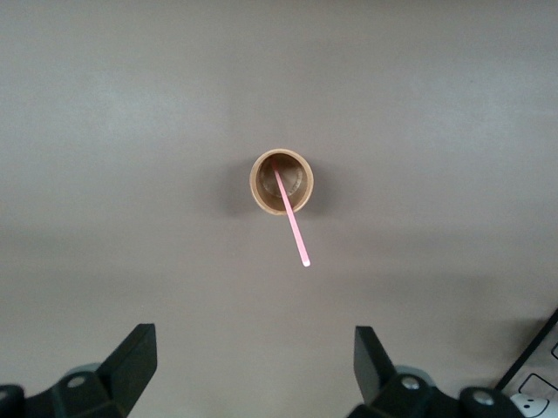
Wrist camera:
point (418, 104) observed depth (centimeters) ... 52.3
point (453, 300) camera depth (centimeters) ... 57.4
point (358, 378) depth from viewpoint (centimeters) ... 13.8
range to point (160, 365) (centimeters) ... 59.7
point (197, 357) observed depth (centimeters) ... 59.4
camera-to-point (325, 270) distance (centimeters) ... 56.7
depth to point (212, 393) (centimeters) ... 60.5
